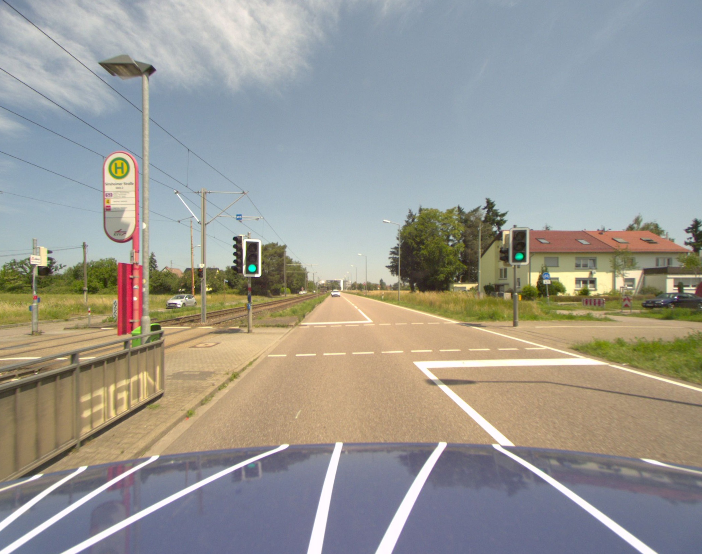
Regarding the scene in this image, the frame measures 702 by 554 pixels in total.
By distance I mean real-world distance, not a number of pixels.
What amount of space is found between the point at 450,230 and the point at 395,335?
60.6 meters

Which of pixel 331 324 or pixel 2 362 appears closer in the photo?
pixel 2 362

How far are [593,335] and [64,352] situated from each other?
647 inches

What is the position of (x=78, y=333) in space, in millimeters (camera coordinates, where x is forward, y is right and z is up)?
(12480, -11592, -2407)

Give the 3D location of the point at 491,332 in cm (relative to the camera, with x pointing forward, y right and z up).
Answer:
(1150, 519, -208)

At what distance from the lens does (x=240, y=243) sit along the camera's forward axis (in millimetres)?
10758

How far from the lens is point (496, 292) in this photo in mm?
47174

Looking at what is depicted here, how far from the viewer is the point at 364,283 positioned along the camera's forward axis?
218 ft

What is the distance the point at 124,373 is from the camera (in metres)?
3.39

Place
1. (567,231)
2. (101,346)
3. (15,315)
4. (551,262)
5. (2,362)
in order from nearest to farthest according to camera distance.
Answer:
(2,362) → (101,346) → (15,315) → (551,262) → (567,231)

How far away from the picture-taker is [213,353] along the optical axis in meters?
8.19

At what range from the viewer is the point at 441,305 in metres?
20.9

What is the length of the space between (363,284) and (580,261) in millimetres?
36990

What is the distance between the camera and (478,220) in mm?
67616

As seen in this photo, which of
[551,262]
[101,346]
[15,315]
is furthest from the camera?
[551,262]

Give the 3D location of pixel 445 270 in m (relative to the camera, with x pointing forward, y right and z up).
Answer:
(54.95, 16.57, 1.00)

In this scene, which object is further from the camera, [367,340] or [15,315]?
[15,315]

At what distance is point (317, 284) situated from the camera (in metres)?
45.8

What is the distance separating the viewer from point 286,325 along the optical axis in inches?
542

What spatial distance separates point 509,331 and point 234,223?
14222mm

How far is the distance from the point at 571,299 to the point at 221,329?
125ft

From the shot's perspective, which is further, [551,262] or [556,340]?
[551,262]

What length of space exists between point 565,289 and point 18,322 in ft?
165
